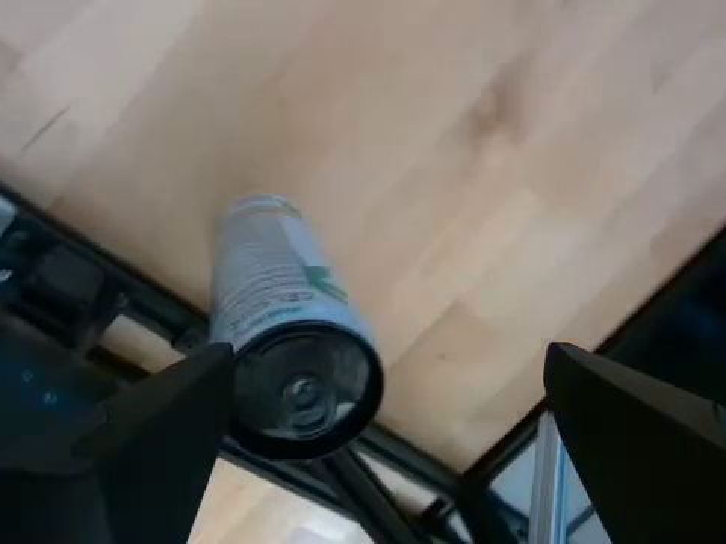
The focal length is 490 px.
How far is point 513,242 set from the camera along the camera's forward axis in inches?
13.65

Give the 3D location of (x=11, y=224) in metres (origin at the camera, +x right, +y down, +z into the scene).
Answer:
(-0.171, -0.023, 0.228)

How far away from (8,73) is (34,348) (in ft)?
0.490

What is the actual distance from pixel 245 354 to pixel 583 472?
0.092 m

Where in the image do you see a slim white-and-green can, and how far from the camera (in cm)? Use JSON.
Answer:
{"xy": [283, 327], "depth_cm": 14.3}

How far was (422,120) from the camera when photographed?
292mm

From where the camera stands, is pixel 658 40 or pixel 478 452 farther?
pixel 478 452

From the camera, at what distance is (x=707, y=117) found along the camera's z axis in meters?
0.351

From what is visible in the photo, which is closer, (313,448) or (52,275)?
(313,448)

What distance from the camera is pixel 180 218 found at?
27.3 cm

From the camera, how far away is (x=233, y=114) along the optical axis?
0.259 m

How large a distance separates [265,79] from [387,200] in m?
0.101

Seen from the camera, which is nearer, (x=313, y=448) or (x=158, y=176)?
(x=313, y=448)

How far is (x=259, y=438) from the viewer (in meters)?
0.156

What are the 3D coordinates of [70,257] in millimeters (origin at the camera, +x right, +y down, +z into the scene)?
(-145, -7, 235)

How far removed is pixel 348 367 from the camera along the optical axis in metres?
0.154

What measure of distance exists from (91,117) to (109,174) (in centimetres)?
3.0

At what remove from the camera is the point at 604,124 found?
329 mm
